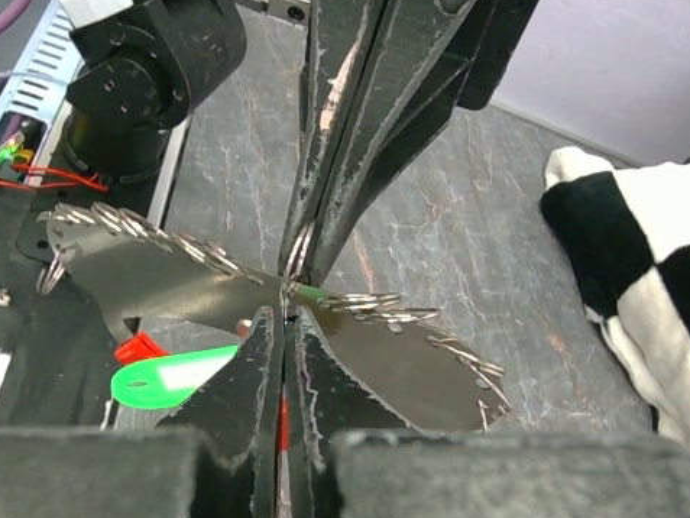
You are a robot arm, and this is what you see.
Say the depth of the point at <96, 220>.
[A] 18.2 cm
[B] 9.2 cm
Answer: A
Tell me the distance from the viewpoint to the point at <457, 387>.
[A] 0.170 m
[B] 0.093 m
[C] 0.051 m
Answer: A
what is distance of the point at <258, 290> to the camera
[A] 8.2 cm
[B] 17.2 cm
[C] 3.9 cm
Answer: B
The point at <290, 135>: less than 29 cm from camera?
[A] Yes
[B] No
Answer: B
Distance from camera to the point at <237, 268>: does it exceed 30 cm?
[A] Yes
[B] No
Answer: B
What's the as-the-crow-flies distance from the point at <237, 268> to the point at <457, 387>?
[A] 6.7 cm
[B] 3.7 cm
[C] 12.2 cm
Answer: A
